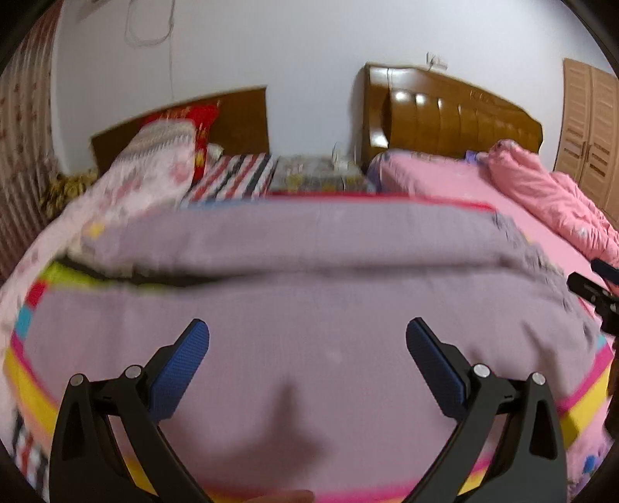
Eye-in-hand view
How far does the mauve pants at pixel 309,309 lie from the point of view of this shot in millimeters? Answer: 243 mm
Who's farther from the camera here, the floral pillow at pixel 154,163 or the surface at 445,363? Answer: the floral pillow at pixel 154,163
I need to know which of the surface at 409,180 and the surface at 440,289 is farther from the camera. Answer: the surface at 409,180
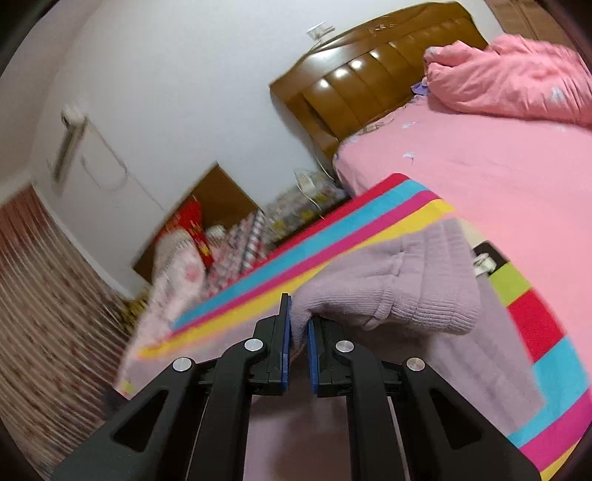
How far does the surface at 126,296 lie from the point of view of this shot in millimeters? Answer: 2070 mm
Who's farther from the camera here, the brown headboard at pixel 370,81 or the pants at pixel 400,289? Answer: the brown headboard
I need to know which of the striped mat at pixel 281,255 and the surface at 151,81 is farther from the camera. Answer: the surface at 151,81
